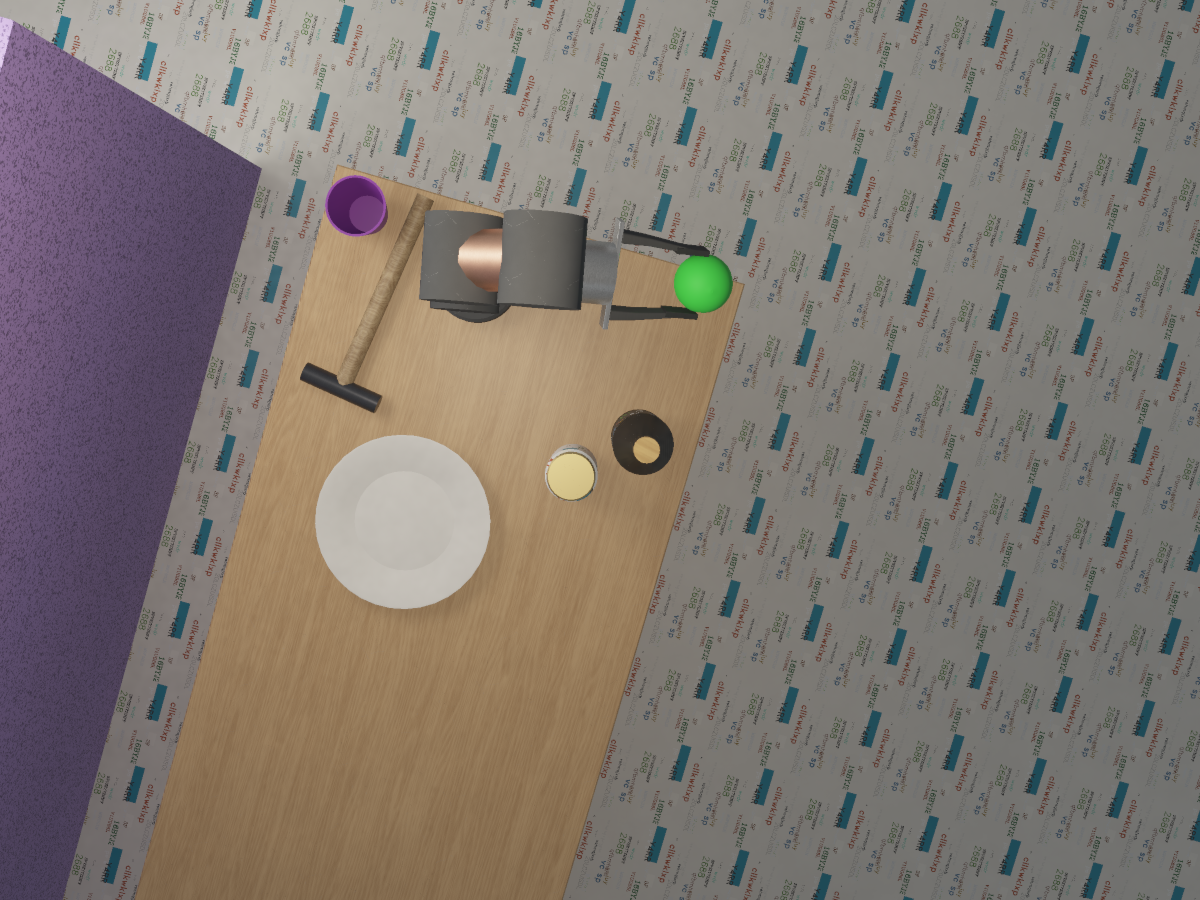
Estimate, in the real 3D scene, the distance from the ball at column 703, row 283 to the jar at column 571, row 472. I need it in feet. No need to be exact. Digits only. 1
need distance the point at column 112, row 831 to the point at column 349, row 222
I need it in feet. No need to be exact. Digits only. 4
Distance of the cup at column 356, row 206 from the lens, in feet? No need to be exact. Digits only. 6
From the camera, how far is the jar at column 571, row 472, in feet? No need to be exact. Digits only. 6
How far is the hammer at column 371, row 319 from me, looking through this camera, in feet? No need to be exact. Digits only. 6
